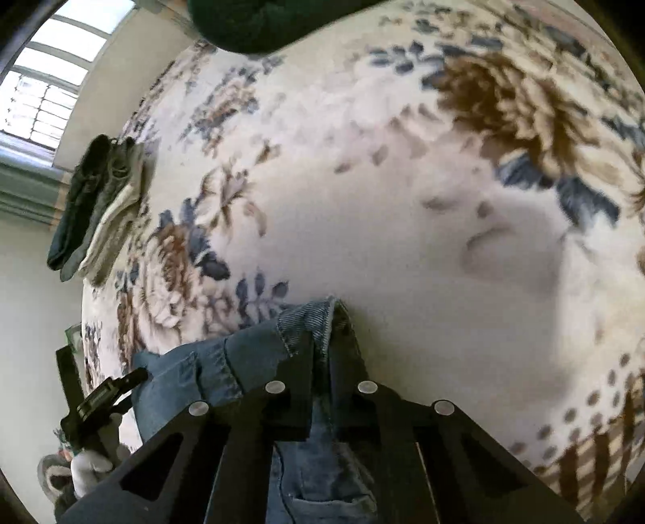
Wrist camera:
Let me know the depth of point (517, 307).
roughly 4.3 inches
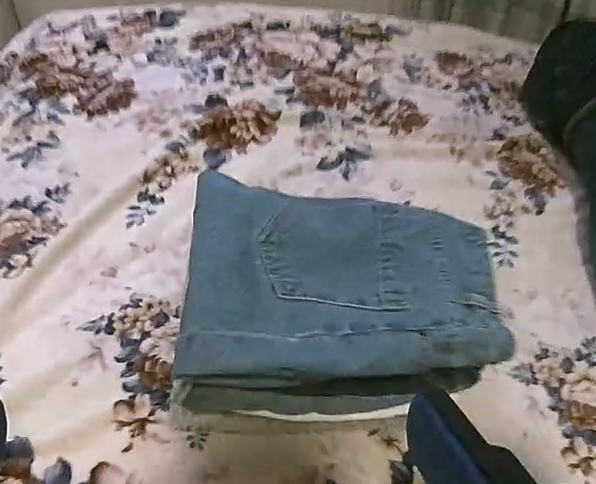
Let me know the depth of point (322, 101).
roughly 37.7 inches
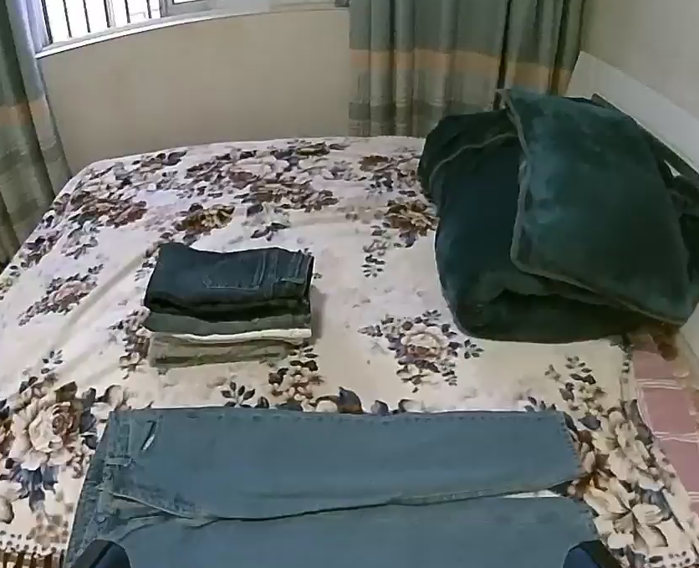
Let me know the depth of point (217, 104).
roughly 77.3 inches
